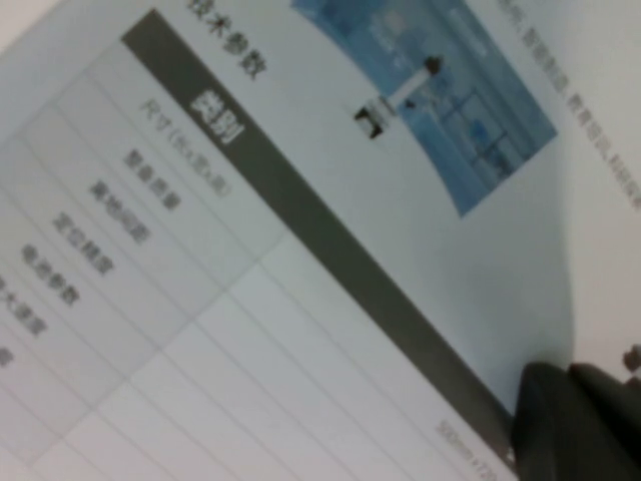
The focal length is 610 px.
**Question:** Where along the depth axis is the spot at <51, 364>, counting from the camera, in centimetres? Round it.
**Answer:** 11 cm

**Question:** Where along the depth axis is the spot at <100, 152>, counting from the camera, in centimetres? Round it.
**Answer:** 10 cm

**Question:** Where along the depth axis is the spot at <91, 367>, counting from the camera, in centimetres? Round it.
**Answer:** 11 cm

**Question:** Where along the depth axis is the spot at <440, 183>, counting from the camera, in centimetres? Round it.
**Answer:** 11 cm

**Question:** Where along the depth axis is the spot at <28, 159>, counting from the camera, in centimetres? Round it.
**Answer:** 10 cm

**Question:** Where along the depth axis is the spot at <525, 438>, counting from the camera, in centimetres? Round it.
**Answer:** 11 cm

